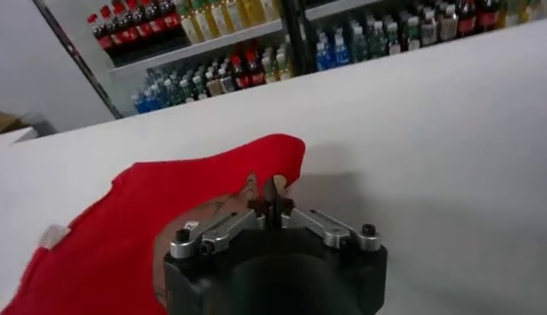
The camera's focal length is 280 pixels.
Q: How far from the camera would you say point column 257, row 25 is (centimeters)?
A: 117.9 centimeters
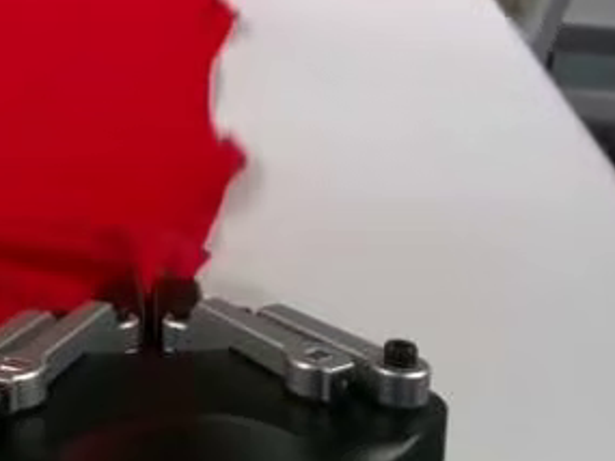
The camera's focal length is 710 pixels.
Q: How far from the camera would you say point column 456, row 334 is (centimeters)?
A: 35.1 centimeters
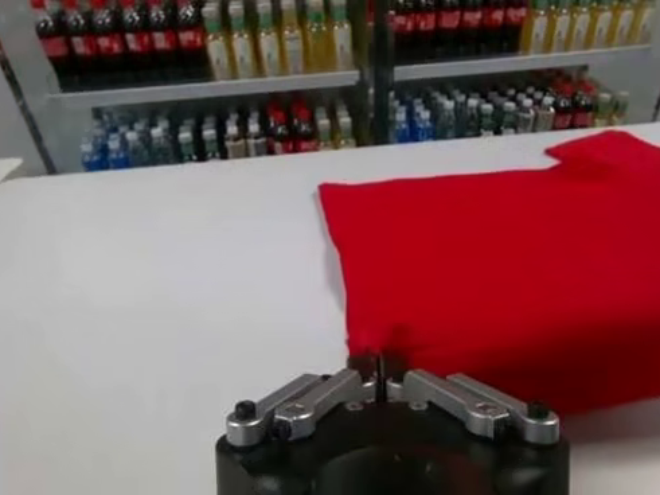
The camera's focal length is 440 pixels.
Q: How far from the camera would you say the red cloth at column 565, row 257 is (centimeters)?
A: 37.8 centimeters
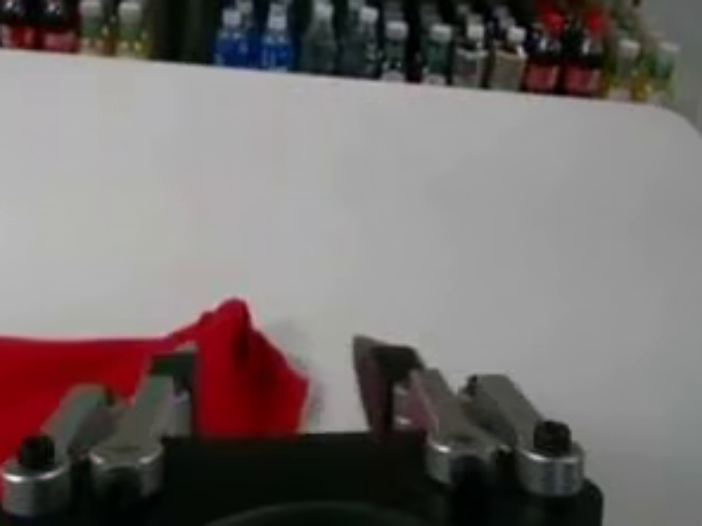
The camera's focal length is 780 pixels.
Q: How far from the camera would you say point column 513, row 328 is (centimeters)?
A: 39.1 centimeters
